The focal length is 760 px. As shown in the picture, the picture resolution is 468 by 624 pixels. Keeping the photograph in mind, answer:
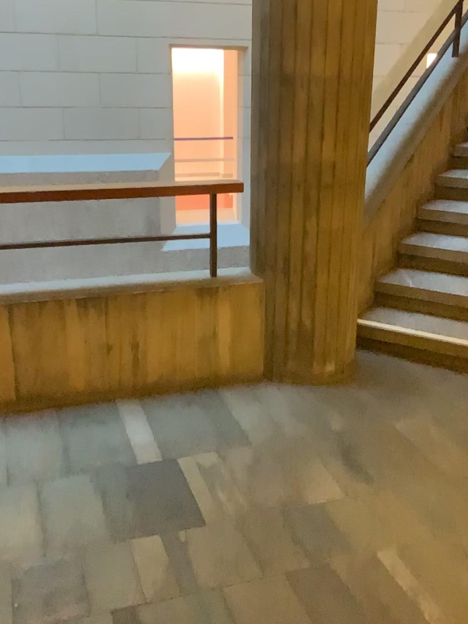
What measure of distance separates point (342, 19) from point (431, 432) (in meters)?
1.74

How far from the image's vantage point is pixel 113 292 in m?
3.36

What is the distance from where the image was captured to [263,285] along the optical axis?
11.5 feet

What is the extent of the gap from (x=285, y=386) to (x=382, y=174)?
1468mm

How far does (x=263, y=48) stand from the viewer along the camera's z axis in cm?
315

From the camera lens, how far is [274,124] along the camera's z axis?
10.6 feet

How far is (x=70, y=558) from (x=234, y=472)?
72 cm

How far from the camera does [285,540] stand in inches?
97.0

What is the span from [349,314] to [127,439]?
3.88 feet

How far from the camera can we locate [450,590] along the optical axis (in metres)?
2.23

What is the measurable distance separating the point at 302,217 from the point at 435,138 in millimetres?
1764

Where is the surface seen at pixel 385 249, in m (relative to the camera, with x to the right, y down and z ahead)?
(0.88, -0.36, 4.36)

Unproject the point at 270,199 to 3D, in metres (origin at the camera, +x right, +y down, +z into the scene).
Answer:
(0.16, -0.50, 3.35)

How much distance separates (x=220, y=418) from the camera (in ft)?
10.8

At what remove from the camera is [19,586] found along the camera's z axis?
2.26 m

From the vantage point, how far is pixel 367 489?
274 centimetres

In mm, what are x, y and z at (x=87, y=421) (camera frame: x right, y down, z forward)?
(-609, 458, 3247)

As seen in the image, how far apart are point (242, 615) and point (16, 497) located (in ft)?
3.19
